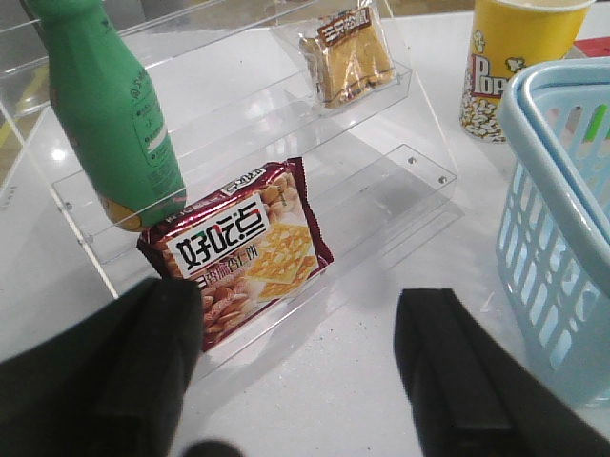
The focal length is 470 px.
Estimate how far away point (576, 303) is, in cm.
30.5
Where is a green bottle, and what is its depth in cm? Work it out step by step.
Pixel: (105, 104)
Edge pixels: (62, 126), (150, 82)
Size in the image = √((150 - 62)² + (126 - 82)²) = 98 px
True size ≈ 6.4 cm
Distance = focal length × true size / size in the image = 470 × 6.4 / 98 = 30.7 cm
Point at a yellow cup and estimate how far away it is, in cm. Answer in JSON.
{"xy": [518, 33], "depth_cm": 47.2}
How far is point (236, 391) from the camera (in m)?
0.385
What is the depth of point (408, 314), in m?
0.102
